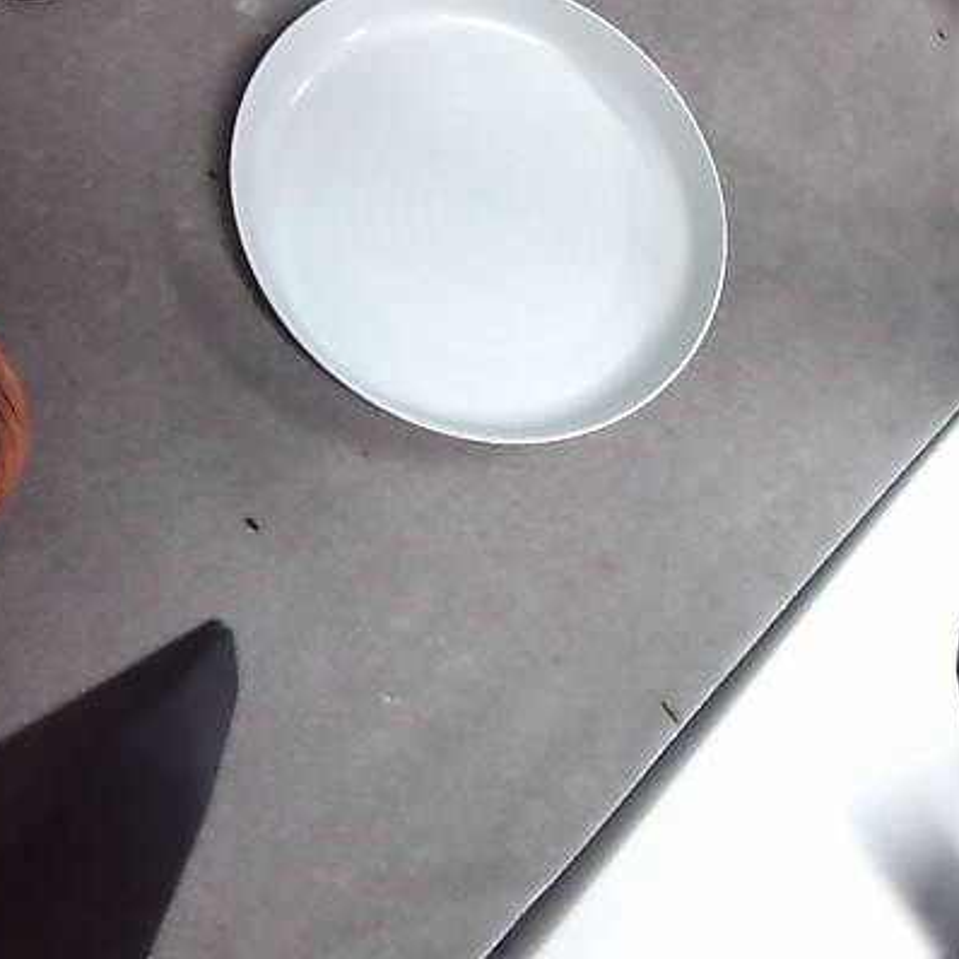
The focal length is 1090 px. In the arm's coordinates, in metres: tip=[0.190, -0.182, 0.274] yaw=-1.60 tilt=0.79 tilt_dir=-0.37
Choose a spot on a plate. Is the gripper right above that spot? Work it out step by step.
Plate: pixel (483, 225)
Where the gripper would land: (353, 754)
Gap right in the picture ≈ 0.031 m
Gap up in the picture ≈ 0.189 m
Picture right, in the arm's axes = (cos(yaw), sin(yaw)) = (cos(-1.60), sin(-1.60)) = (-0.029, -1.000)
Picture up, in the arm's axes = (-sin(yaw), cos(yaw)) = (1.000, -0.029)
Move = gap right × picture right + gap up × picture up = 0.031 × (-0.029, -1.000) + 0.189 × (1.000, -0.029) = (0.188, -0.036) m
New position = tip + move = (0.190, -0.182) + (0.188, -0.036) = (0.378, -0.218) m
Distance to move = √(0.188² + (-0.036)²) = 0.191 m
Lined up (within 0.02 m)? 0.191 ≥ 0.02, so no
